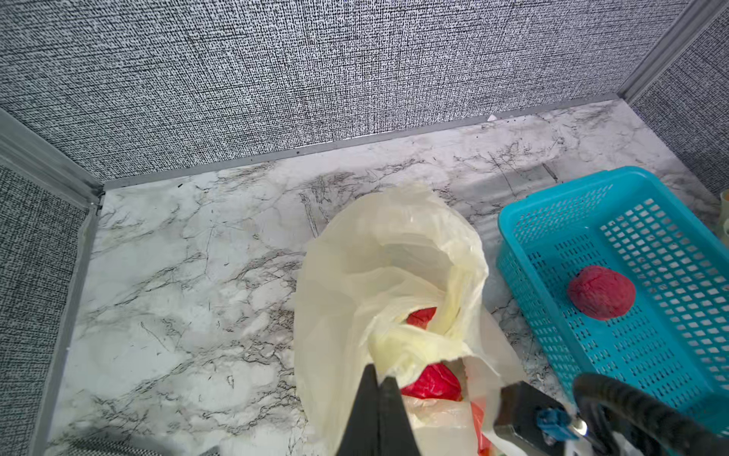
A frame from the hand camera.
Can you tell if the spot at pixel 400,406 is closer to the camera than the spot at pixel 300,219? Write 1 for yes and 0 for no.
1
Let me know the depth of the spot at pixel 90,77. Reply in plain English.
The distance from the camera to the spot at pixel 90,77 comes out to 34.4 centimeters.
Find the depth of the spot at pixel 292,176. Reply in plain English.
By my estimate, the spot at pixel 292,176 is 46.4 centimeters from the camera.
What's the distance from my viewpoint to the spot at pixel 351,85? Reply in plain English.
The spot at pixel 351,85 has a depth from the camera of 45.1 centimeters.
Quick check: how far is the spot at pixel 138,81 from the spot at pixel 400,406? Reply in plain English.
The distance from the spot at pixel 138,81 to the spot at pixel 400,406 is 51.1 centimeters.
